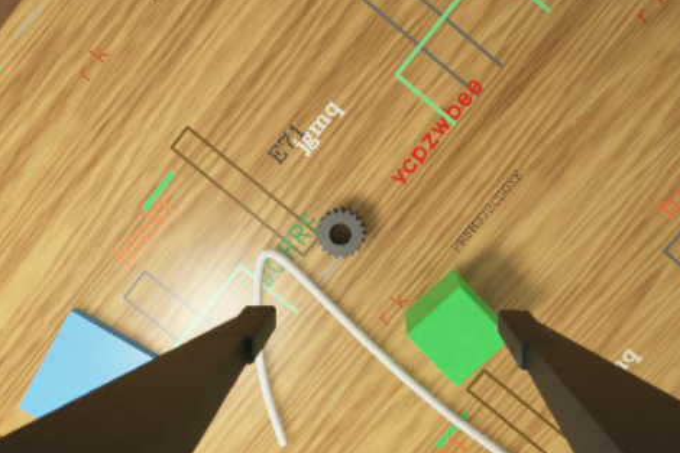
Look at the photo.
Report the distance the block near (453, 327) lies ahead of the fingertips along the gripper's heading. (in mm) 146 mm.
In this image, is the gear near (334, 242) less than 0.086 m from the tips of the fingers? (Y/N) N.
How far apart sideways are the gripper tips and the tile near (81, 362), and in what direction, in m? Left: 0.209 m.
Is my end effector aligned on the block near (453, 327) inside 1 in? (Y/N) N.
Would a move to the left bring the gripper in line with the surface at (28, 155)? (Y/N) Y.
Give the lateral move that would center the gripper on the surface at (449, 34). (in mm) Right: 40 mm.
